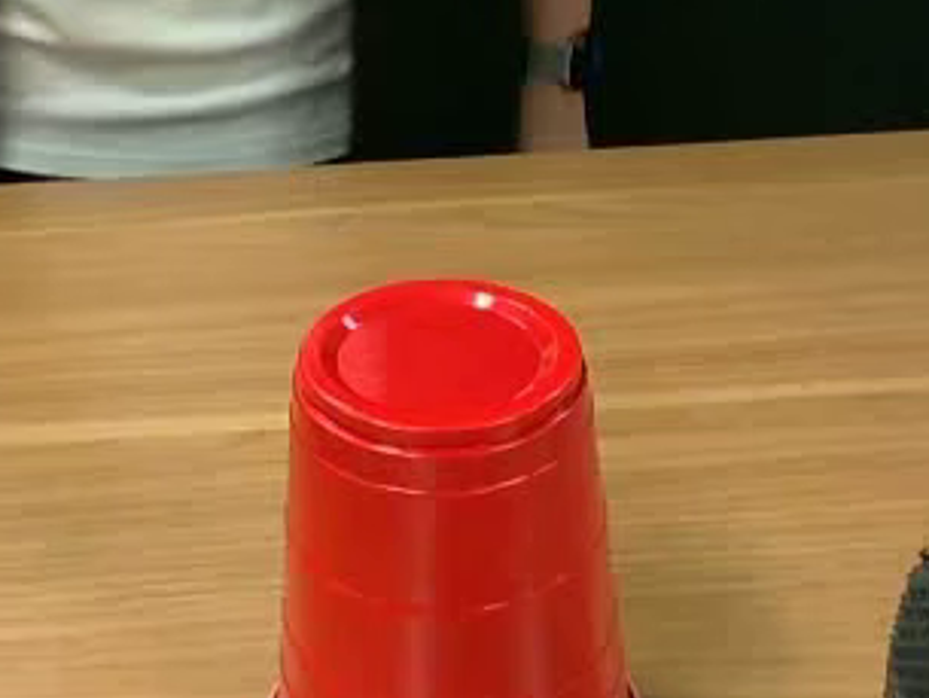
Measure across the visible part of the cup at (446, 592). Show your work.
Physical size ≈ 7.1 cm
Opposite edges: (284, 592), (613, 592)
Apparent size = 613 - 284 = 329 px
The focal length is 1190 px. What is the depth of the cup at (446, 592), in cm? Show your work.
Depth = focal length · physical size / apparent size = 1190 · 7.1 / 329 = 25.7 cm
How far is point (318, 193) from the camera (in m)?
0.608
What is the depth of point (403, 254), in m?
0.540
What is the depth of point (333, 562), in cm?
23.9
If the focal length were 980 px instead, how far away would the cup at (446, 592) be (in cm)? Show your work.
Depth = focal length · physical size / apparent size = 980 · 7.1 / 329 = 21.1 cm
